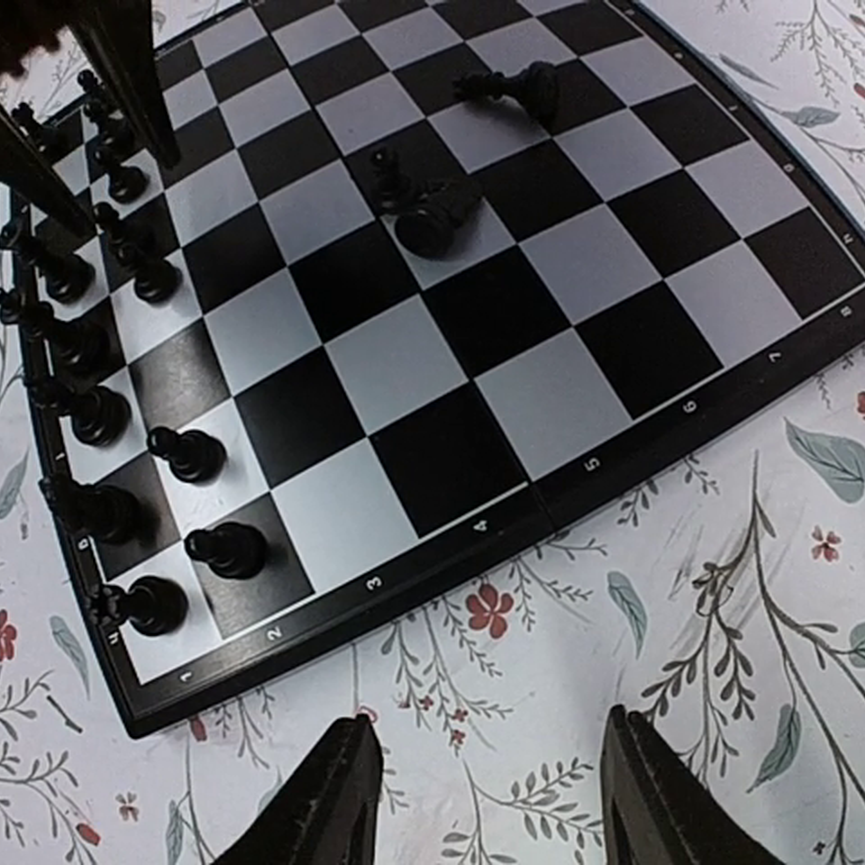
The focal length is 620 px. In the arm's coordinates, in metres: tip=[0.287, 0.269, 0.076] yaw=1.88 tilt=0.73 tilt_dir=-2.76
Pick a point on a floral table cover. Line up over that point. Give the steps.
Floral table cover: at (819, 599)
Going straight down, the gripper lands at: (504, 688)
Error right in the picture ~ 0.095 m
Error up in the picture ~ 0.017 m
Picture right, in the arm's axes = (cos(yaw), sin(yaw)) = (cos(1.88), sin(1.88)) = (-0.304, 0.953)
Picture up, in the arm's axes = (-sin(yaw), cos(yaw)) = (-0.953, -0.304)
Move = error right * picture right + error up * picture up = 0.095 * (-0.304, 0.953) + 0.017 * (-0.953, -0.304) = (-0.045, 0.085) m
Target = tip + move = (0.287, 0.269) + (-0.045, 0.085) = (0.242, 0.354) m
Length of the move = sqrt((-0.045)**2 + 0.085**2) = 0.096 m
Lined up to begin with (within 0.02 m)? 0.096 >= 0.02, so no
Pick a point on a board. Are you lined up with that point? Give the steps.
Board: at (653, 271)
Going straight down, the gripper lands at: (504, 688)
Error right in the picture ~ 0.049 m
Error up in the picture ~ 0.115 m
Picture right, in the arm's axes = (cos(yaw), sin(yaw)) = (cos(1.88), sin(1.88)) = (-0.304, 0.953)
Picture up, in the arm's axes = (-sin(yaw), cos(yaw)) = (-0.953, -0.304)
Move = error right * picture right + error up * picture up = 0.049 * (-0.304, 0.953) + 0.115 * (-0.953, -0.304) = (-0.124, 0.012) m
Target = tip + move = (0.287, 0.269) + (-0.124, 0.012) = (0.163, 0.281) m
Length of the move = sqrt((-0.124)**2 + 0.012**2) = 0.125 m
Lined up (within 0.02 m)? 0.125 >= 0.02, so no
